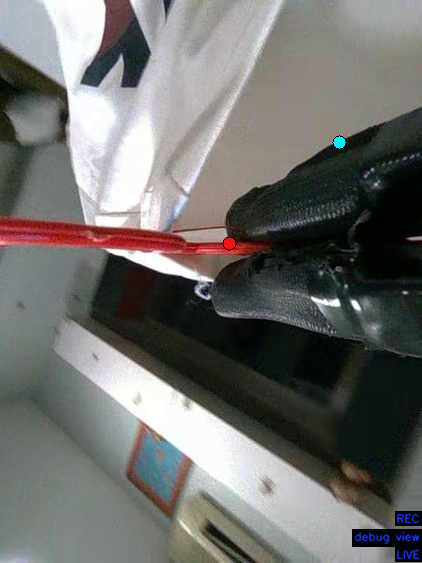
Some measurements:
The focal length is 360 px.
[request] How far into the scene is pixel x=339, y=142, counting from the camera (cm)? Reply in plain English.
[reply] Pixel x=339, y=142 is at a depth of 6.3 centimeters.
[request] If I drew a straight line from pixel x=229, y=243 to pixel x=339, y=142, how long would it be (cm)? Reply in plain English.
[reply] The distance separating pixel x=229, y=243 and pixel x=339, y=142 is roughly 3.1 centimeters.
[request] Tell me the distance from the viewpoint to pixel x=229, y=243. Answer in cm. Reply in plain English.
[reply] Pixel x=229, y=243 is at a depth of 8.2 centimeters.
